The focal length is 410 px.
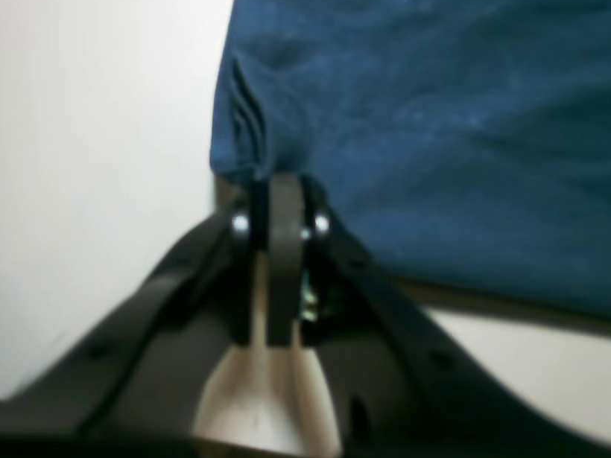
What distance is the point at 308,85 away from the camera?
15.7cm

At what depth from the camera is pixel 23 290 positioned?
0.157m

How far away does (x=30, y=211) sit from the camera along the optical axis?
159 millimetres

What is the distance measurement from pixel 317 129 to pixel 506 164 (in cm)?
7.6

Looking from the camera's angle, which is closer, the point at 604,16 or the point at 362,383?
the point at 362,383

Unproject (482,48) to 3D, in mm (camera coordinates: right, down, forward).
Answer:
(71, -74, 170)

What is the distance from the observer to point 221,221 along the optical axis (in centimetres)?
9.8

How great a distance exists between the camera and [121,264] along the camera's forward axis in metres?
0.160

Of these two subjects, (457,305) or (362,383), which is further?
(457,305)

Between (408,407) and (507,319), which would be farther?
(507,319)

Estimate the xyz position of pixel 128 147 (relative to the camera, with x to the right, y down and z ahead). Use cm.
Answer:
(-7.4, -3.4, 16.2)

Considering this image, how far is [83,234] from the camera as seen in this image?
160 millimetres

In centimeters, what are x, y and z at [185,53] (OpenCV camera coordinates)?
(-5.0, -7.4, 16.5)

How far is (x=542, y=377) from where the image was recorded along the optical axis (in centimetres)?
17.0

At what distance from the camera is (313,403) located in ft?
0.531

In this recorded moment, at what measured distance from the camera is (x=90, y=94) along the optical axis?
0.162 m

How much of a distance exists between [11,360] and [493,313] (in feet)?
0.648

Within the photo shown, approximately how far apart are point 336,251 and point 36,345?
0.458 feet

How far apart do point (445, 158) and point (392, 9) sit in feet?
0.212

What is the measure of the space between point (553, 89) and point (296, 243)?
138 millimetres

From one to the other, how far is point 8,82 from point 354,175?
15.1 cm
